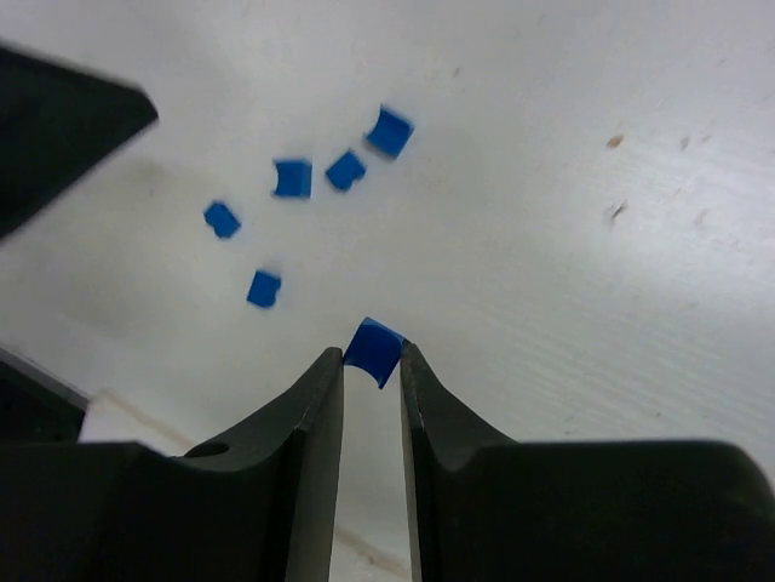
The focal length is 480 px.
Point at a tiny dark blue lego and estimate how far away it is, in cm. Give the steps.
Position in the image: (394, 130)
Opposite edges: (379, 149), (399, 115)
Size in pixels = sqrt((399 - 379)^2 + (149 - 115)^2) = 39 px
Physical size: about 1.7 cm
Distance from the camera = focal length * physical size / size in pixels = 480 * 1.7 / 39 = 20.9 cm
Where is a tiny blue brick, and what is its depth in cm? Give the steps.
Position in the image: (348, 169)
Opposite edges: (333, 185), (359, 158)
Size in pixels = sqrt((359 - 333)^2 + (185 - 158)^2) = 37 px
Physical size: about 1.6 cm
Distance from the camera = focal length * physical size / size in pixels = 480 * 1.6 / 37 = 20.8 cm
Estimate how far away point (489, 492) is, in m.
0.041
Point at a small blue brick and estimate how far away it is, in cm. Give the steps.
Position in the image: (264, 285)
Opposite edges: (259, 305), (269, 273)
Size in pixels = sqrt((269 - 259)^2 + (305 - 273)^2) = 34 px
Physical size: about 1.6 cm
Distance from the camera = focal length * physical size / size in pixels = 480 * 1.6 / 34 = 22.6 cm
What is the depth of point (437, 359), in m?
0.206
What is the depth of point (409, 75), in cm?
20.7
